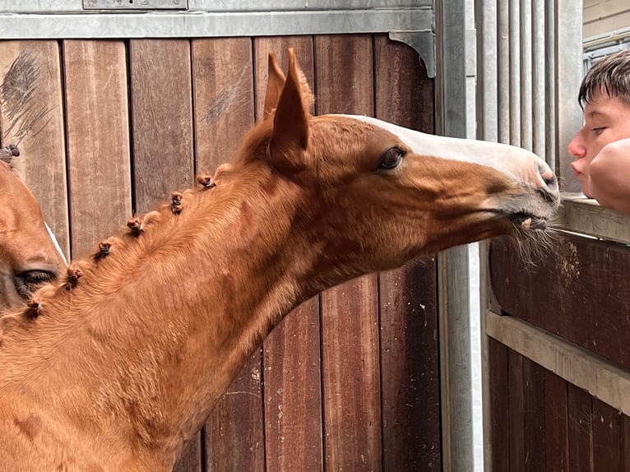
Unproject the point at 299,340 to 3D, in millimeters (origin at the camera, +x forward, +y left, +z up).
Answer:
(2289, 47, -321)

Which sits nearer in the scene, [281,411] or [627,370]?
[627,370]

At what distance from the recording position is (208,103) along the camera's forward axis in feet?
7.19

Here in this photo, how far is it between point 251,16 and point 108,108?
502 millimetres

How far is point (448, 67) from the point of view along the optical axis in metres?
2.22

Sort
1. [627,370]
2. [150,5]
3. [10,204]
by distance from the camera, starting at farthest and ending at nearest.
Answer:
1. [150,5]
2. [10,204]
3. [627,370]

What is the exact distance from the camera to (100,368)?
1285 millimetres

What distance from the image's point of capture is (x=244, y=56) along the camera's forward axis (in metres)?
2.20

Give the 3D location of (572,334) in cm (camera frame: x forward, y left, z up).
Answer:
(156, -54, -21)

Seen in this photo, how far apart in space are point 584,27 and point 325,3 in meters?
3.50

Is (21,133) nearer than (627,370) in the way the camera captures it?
No

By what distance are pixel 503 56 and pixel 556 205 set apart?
25.1 inches

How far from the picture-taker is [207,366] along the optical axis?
1367mm

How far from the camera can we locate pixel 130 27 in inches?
84.0

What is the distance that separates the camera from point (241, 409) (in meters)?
2.26

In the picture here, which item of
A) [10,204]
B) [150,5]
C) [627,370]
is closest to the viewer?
[627,370]

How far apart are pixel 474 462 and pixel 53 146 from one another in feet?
5.22

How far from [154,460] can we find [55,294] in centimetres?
35

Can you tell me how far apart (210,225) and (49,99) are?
0.99m

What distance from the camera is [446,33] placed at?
2.21 m

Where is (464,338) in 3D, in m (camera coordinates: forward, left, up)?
(2.29, -0.46, -0.32)

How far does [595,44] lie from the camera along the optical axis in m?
4.85

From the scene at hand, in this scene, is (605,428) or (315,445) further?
(315,445)
